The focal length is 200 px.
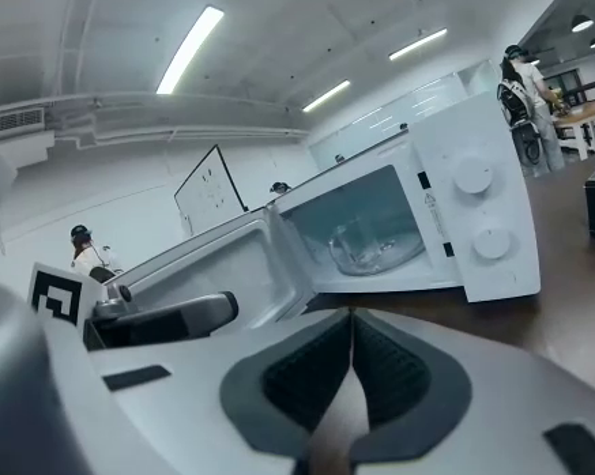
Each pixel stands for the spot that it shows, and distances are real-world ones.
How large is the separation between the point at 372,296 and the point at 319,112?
5861mm

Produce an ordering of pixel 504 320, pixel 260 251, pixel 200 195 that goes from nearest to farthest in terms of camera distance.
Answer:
1. pixel 504 320
2. pixel 260 251
3. pixel 200 195

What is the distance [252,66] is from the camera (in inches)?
128.31

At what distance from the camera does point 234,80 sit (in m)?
3.521

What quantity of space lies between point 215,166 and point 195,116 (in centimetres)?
244.8

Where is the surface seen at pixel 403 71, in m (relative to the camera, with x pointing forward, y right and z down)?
(3.433, 2.310, -3.927)

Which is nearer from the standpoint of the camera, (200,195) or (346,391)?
(346,391)

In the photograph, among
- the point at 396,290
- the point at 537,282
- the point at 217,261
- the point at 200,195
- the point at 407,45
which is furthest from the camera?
the point at 407,45

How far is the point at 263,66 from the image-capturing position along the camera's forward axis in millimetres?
3347

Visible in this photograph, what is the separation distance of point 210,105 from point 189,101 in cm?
40.6

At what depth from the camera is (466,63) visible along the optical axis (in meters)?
2.532

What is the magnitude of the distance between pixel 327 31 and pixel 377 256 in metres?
4.596

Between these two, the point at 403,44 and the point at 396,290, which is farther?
the point at 403,44

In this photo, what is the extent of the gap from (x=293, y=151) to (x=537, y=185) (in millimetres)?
5356

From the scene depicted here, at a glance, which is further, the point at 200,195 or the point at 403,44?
the point at 403,44

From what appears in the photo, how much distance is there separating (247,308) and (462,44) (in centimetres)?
600.6

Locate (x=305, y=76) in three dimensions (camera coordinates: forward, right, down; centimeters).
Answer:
(412.9, 0.3, -384.6)

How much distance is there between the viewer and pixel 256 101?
12.087 ft

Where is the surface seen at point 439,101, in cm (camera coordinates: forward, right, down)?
(326.0, 307.0, -308.0)

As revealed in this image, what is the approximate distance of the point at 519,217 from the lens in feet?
0.418

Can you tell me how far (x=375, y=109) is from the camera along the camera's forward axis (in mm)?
4195

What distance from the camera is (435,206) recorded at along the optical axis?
219mm

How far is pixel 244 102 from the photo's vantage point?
3.893m
